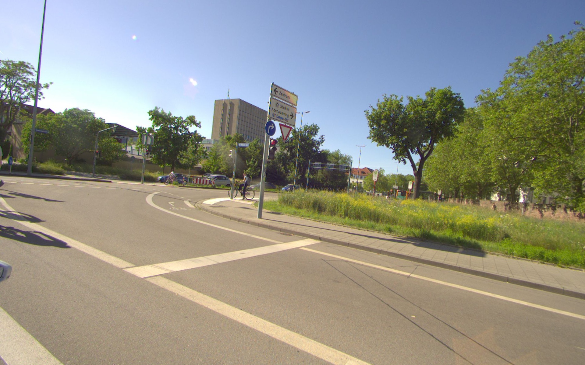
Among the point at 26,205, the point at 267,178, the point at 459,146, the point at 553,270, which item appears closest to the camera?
the point at 553,270

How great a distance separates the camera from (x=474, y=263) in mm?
8247

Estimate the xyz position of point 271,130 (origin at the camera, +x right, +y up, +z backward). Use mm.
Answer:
(-921, 2313, -12072)

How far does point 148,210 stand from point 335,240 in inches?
282

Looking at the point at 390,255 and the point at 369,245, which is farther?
the point at 369,245

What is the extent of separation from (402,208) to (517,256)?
24.0ft

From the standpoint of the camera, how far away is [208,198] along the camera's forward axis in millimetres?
18688

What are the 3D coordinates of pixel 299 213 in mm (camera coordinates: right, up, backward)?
(243, -1031, -14190)

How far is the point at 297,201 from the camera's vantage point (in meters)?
15.8

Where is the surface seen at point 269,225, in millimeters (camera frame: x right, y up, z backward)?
(-886, -1213, -10816)

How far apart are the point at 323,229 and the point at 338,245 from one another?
6.16 ft

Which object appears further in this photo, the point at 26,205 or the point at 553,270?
the point at 26,205

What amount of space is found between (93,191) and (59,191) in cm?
169

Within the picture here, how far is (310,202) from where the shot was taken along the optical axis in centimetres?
1519

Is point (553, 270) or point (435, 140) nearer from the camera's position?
point (553, 270)

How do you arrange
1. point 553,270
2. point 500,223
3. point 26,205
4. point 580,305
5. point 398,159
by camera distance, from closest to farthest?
point 580,305
point 553,270
point 26,205
point 500,223
point 398,159

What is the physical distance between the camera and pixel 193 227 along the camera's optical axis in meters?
9.24

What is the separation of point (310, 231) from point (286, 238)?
1.46 m

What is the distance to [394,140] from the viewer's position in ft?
81.0

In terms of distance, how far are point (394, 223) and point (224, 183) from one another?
27950mm

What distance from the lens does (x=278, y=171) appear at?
3149 inches

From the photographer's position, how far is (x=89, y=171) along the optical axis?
41.5 metres

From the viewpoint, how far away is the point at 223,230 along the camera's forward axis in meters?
9.22
